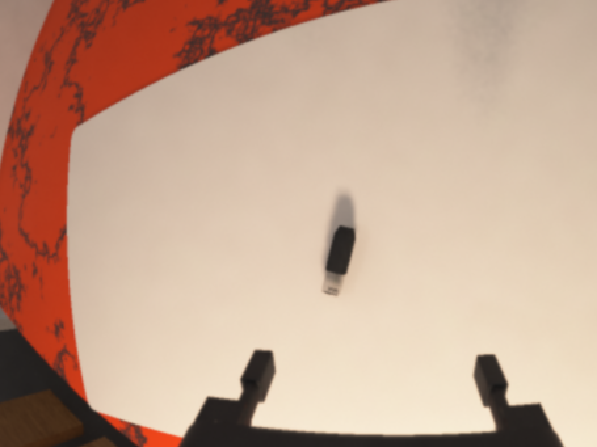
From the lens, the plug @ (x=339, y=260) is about 25 centimeters away.
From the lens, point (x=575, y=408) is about 18 centimeters away.
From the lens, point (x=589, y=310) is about 18 centimeters away.
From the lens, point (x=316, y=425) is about 26 centimeters away.
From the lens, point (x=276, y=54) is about 30 centimeters away.
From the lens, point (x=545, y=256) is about 20 centimeters away.
